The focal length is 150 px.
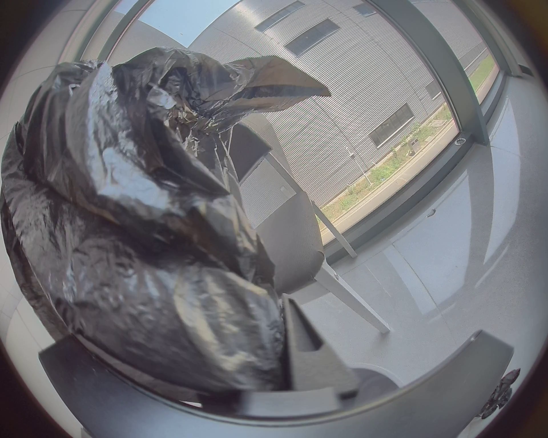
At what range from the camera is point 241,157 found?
48.1 cm

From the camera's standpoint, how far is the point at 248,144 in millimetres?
460

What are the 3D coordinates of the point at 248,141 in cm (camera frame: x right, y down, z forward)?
(-8.6, -25.9, 45.6)

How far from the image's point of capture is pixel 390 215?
0.56 meters

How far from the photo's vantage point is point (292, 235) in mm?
277

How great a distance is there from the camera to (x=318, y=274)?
0.706 ft

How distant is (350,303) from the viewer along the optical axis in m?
0.25

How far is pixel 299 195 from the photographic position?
47.0 cm

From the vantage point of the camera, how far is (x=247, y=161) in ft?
1.59

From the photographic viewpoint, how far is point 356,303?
0.25 m
